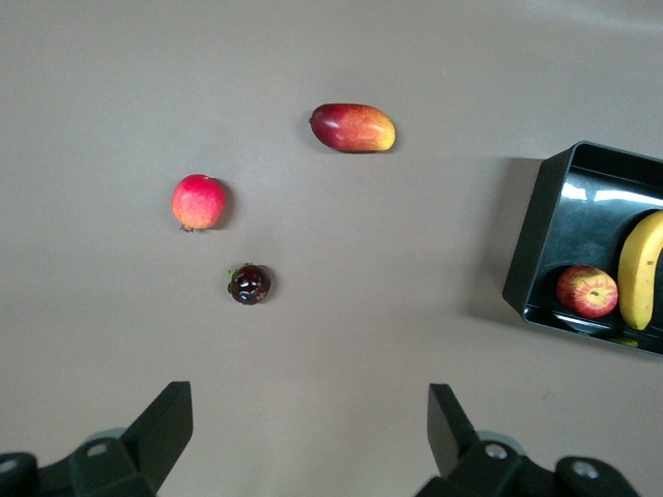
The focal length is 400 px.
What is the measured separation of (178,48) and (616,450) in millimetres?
939

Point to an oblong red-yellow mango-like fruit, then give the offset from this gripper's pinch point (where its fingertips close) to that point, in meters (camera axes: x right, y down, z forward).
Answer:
(353, 127), offset (0.037, -0.235, 0.390)

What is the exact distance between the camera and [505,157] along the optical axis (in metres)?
0.601

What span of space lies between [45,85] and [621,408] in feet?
3.423

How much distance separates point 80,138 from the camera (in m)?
0.627

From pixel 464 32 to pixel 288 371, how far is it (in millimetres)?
585

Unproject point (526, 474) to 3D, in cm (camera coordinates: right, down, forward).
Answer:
(4.9, 5.6, 10.1)

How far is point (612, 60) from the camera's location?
22.74 inches

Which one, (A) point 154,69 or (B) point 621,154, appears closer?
(B) point 621,154

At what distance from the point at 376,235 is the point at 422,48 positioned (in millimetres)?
284

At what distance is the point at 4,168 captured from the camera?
63.7 cm

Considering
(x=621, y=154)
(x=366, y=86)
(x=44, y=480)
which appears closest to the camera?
(x=44, y=480)

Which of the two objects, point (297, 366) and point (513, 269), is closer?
point (513, 269)

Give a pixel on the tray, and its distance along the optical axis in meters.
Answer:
(539,243), 0.531 meters

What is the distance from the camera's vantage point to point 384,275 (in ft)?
2.067

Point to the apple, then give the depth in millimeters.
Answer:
(587, 292), 555 millimeters

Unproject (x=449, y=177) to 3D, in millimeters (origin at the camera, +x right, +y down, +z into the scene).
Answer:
(173, -114, 608)

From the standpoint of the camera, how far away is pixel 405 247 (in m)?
0.623

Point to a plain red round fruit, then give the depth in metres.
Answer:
(200, 200), 0.567 metres

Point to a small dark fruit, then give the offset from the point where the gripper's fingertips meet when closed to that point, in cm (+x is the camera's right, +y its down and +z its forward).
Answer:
(248,283), offset (-11.8, -1.8, 42.9)

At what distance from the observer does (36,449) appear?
0.693 meters

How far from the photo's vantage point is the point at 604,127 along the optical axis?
0.590 m

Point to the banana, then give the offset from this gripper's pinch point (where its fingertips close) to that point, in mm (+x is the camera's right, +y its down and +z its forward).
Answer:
[641, 272], offset (449, -34, 404)
